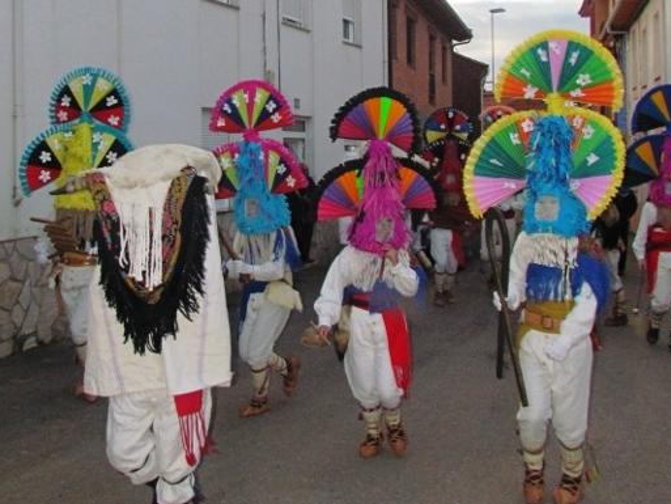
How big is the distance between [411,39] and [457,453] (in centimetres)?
1944

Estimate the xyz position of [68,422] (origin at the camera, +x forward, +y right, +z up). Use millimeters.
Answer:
(6595, -1997, -1274)

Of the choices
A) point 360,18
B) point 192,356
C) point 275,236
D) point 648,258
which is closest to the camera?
point 192,356

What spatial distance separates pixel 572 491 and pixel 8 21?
7.01 metres

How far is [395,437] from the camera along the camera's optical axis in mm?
5529

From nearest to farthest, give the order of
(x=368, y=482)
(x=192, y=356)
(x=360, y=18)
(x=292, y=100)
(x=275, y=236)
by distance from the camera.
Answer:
1. (x=192, y=356)
2. (x=368, y=482)
3. (x=275, y=236)
4. (x=292, y=100)
5. (x=360, y=18)

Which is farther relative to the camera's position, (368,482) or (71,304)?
(71,304)

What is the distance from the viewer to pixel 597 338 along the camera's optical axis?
4948mm

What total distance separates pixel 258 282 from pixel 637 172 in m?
3.98

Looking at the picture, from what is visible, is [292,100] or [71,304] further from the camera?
[292,100]

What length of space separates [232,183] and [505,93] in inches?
97.0

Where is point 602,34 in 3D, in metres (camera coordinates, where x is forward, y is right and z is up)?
(30.76, 9.51, 7.74)

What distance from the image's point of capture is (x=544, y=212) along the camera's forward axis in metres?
4.61

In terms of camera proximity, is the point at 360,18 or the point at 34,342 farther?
the point at 360,18

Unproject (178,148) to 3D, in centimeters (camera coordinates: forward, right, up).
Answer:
(405, -72, 48)

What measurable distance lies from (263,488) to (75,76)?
4.13 metres

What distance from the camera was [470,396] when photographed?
22.9 feet

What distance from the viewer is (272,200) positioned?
21.5ft

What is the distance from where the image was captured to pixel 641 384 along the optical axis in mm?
7253

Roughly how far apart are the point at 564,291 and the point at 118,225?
7.56 ft

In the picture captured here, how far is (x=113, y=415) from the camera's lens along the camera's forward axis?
157 inches

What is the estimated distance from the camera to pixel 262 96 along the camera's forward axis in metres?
6.90

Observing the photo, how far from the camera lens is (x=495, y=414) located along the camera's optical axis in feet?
21.2
